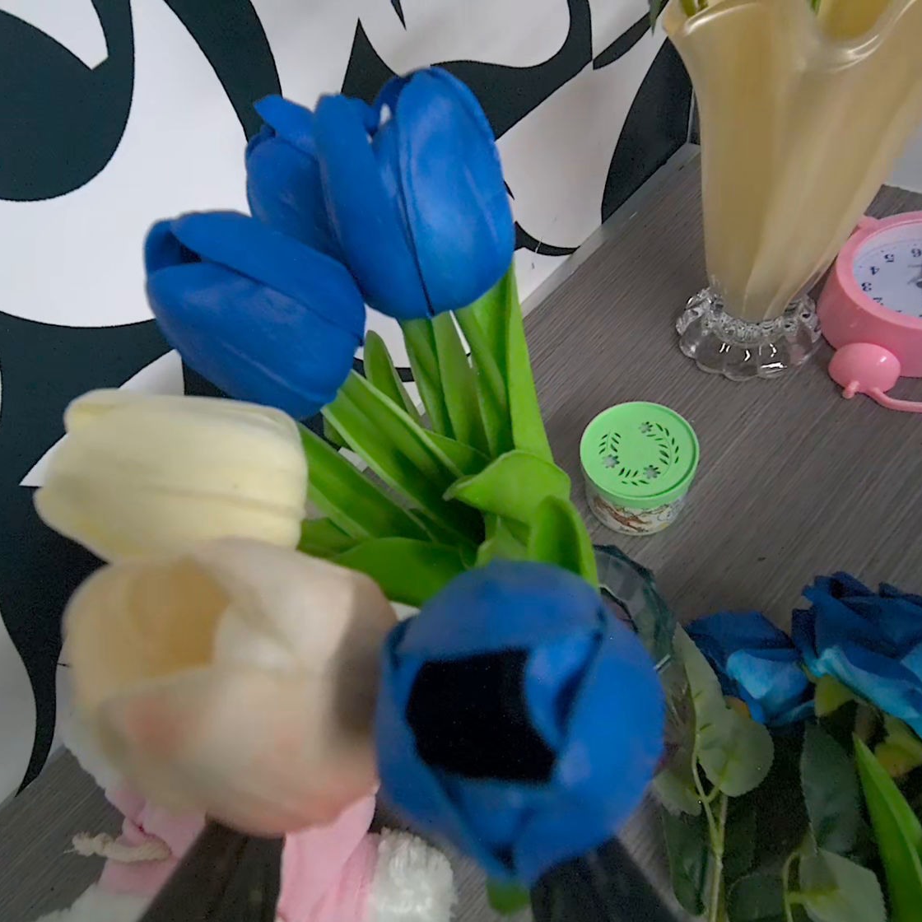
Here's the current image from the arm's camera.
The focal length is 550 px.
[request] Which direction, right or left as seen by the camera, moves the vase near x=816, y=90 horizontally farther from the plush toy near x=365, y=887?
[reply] right
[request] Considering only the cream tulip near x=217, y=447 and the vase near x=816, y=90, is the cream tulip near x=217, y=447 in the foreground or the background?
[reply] the foreground
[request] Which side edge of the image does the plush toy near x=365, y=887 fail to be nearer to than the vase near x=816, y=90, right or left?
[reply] right
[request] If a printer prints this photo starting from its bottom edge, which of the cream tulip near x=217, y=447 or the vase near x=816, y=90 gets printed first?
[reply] the cream tulip
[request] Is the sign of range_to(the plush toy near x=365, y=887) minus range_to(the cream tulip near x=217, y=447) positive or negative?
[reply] positive
